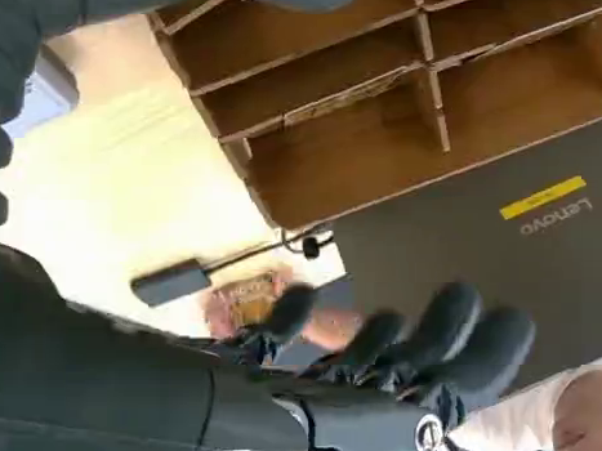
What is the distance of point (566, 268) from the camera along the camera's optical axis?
39.9 centimetres

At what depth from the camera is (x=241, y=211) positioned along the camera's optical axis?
0.536 m

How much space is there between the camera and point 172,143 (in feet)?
1.356

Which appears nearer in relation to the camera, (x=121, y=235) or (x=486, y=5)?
(x=486, y=5)

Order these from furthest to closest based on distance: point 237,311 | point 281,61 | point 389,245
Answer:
point 237,311 > point 389,245 > point 281,61

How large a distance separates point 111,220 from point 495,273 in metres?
0.311

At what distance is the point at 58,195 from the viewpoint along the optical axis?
1.398ft

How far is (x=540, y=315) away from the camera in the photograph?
387mm

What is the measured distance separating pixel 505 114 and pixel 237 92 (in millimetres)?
141

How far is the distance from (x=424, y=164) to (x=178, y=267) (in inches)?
14.25

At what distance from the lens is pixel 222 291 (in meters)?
0.683

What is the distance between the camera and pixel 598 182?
0.429 metres

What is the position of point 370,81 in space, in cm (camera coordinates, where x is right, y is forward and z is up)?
(3.2, 25.0, 6.4)

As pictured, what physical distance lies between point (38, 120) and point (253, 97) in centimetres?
14.4

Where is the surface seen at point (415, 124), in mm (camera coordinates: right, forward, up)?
(63, 300, 55)

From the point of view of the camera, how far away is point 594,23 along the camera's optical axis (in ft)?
0.895

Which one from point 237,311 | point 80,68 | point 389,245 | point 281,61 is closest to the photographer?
point 281,61

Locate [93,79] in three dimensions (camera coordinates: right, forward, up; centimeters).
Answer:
(-11.5, 34.0, 8.3)

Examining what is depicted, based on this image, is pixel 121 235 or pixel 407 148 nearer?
pixel 407 148

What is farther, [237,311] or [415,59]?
[237,311]

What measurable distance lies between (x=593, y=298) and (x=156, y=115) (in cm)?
32.7

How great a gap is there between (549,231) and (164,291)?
1.276ft

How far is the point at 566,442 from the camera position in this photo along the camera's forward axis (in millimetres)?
750
